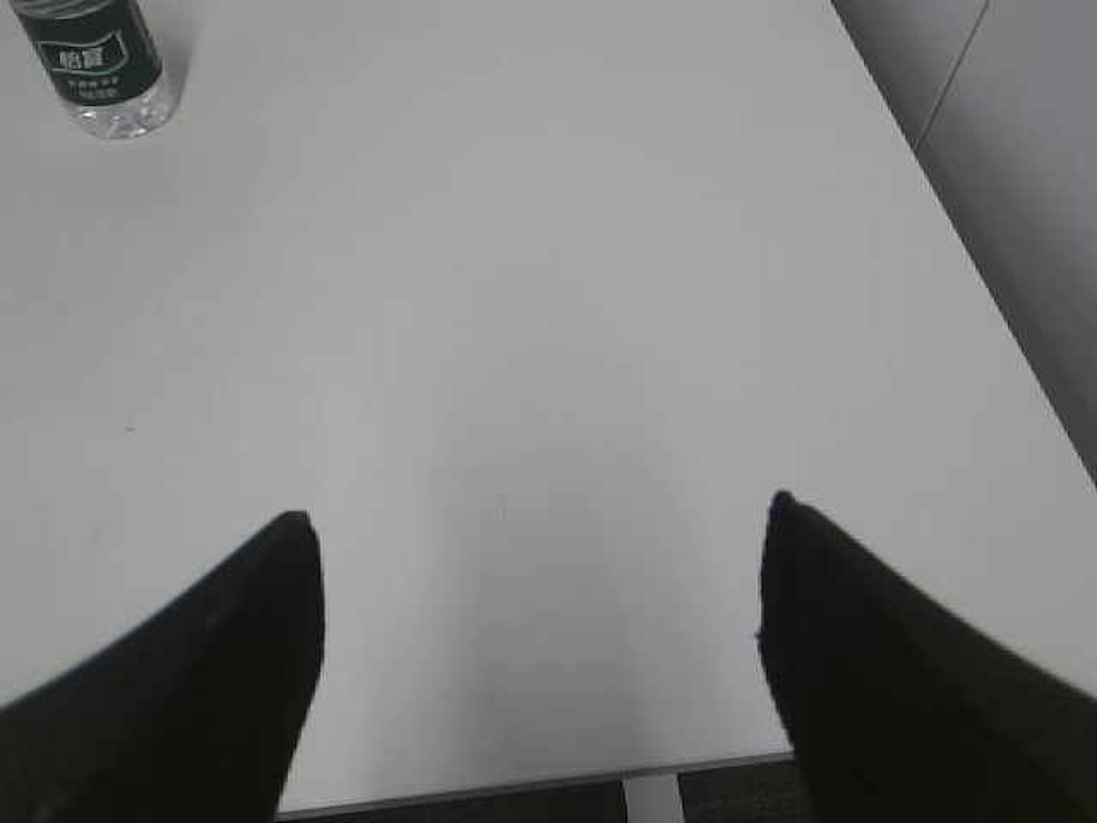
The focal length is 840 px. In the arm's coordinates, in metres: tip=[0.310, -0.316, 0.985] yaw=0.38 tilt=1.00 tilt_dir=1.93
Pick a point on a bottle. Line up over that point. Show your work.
Bottle: pixel (93, 43)
Going straight down, the gripper lands at: (516, 780)
Error right in the picture ~ -0.222 m
Error up in the picture ~ 0.350 m
Picture right, in the arm's axes = (cos(yaw), sin(yaw)) = (cos(0.38), sin(0.38)) = (0.929, 0.371)
Picture up, in the arm's axes = (-sin(yaw), cos(yaw)) = (-0.371, 0.929)
Move = error right * picture right + error up * picture up = -0.222 * (0.929, 0.371) + 0.350 * (-0.371, 0.929) = (-0.336, 0.243) m
New position = tip + move = (0.310, -0.316) + (-0.336, 0.243) = (-0.026, -0.073) m
Distance to move = sqrt((-0.336)**2 + 0.243**2) = 0.415 m
Lined up before moving (within 0.02 m)? 0.415 >= 0.02, so no
